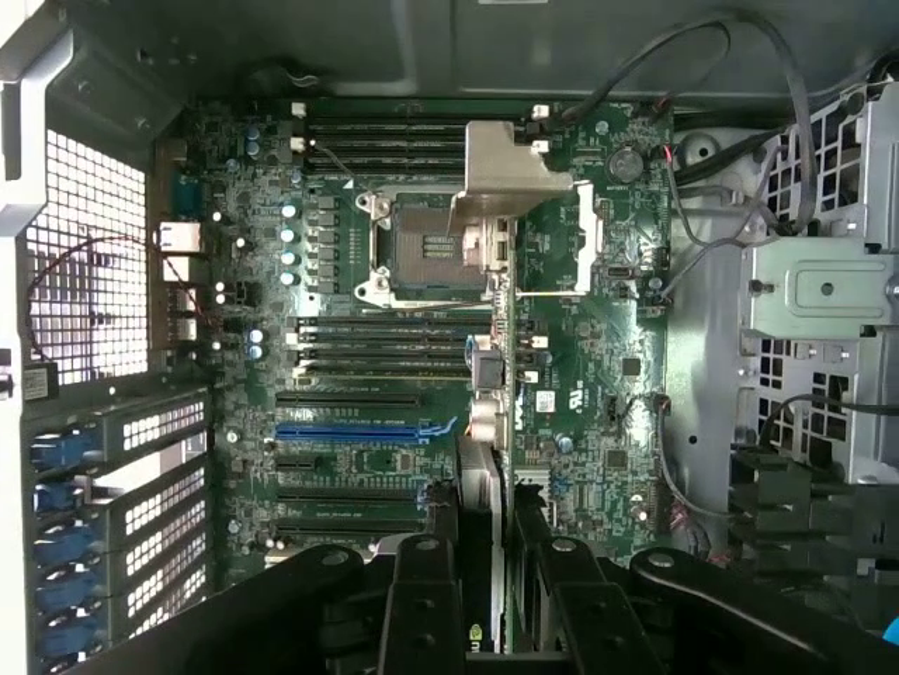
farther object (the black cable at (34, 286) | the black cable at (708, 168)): the black cable at (708, 168)
